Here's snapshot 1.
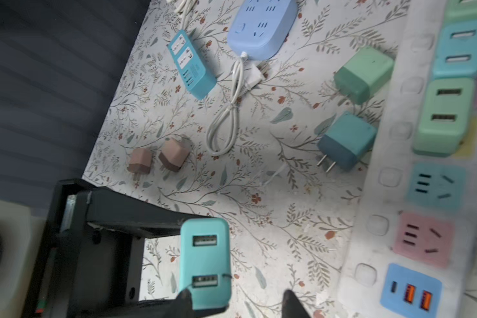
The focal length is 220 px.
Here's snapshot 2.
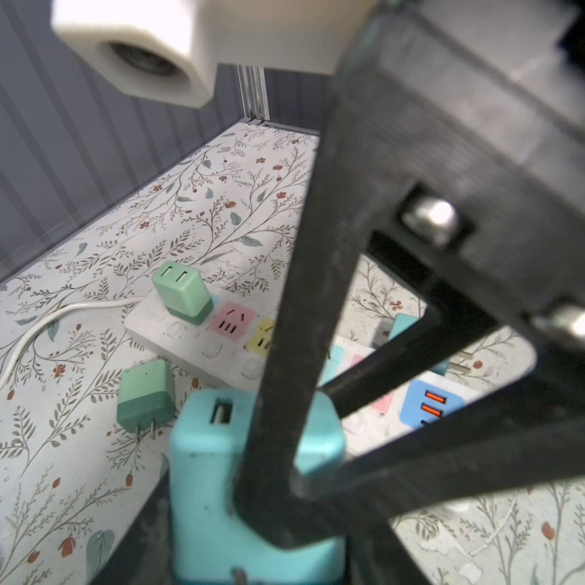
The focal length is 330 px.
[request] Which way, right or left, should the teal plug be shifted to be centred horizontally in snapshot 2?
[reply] right
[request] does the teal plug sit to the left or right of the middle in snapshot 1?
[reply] right
